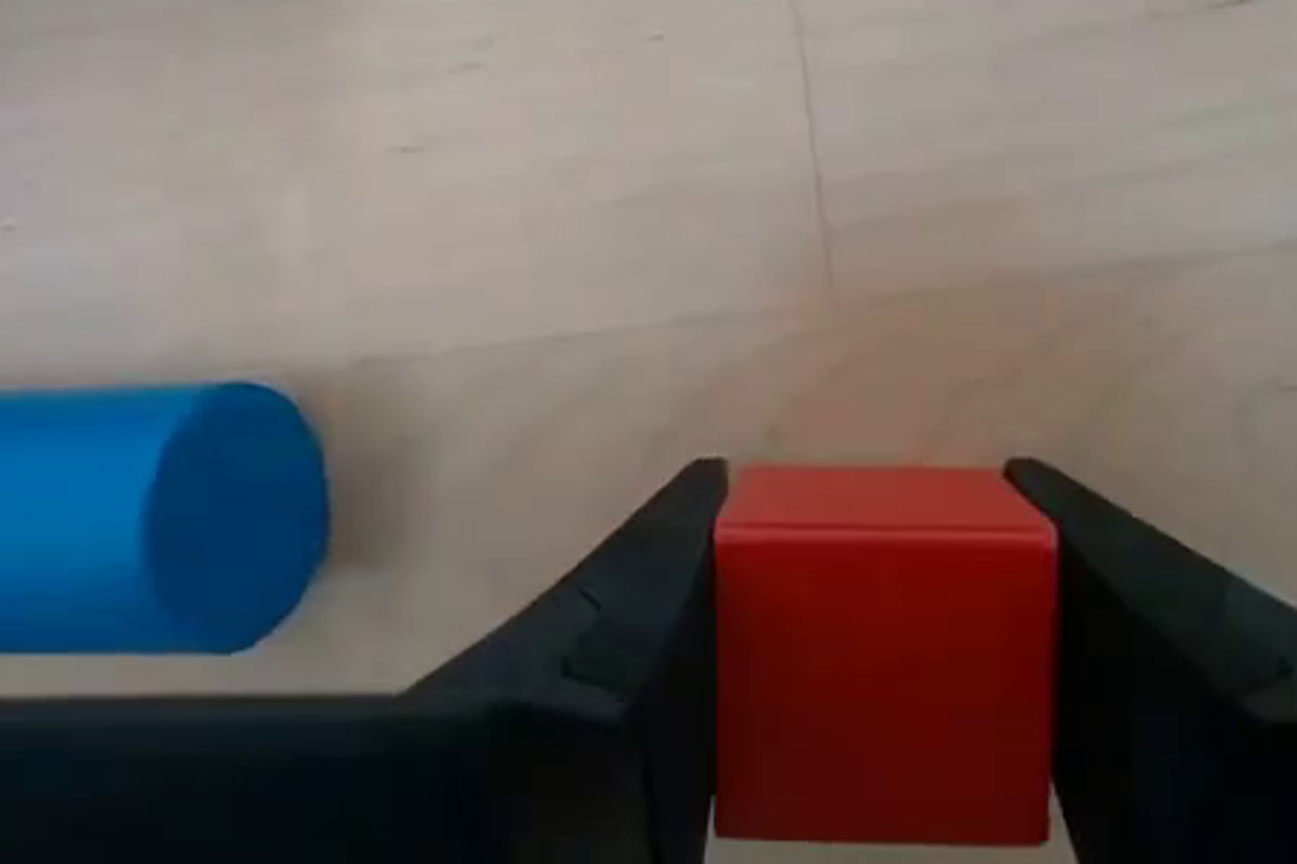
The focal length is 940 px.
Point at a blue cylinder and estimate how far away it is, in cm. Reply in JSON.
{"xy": [73, 518], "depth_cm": 8.1}
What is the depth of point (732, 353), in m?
0.100
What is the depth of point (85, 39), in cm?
10.4
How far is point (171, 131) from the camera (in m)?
0.104
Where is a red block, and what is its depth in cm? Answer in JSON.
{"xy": [882, 648], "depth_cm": 7.4}
